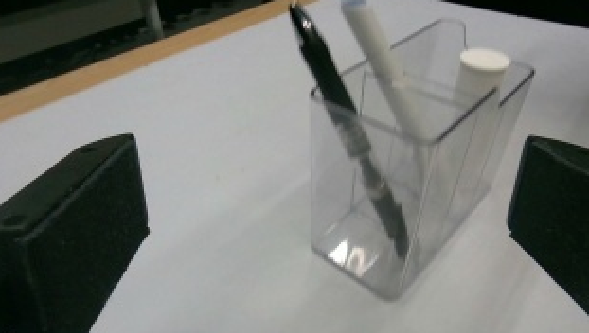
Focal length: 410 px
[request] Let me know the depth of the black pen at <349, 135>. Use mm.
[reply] about 173 millimeters
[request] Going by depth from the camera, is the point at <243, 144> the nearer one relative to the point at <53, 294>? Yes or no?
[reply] no
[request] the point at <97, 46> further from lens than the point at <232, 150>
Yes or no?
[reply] yes
